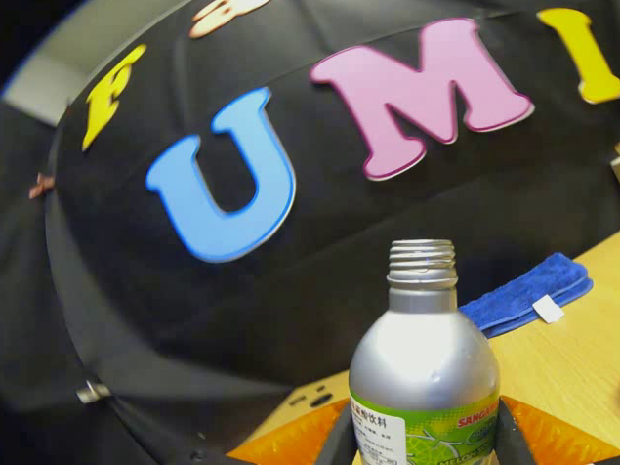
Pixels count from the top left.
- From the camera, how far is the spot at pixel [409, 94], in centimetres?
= 44.7
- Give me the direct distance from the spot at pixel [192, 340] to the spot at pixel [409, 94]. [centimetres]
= 66.6
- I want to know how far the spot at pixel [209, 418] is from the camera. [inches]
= 24.5
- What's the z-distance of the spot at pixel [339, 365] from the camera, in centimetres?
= 53.5
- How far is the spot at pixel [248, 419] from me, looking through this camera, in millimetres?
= 598
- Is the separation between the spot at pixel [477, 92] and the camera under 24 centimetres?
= no
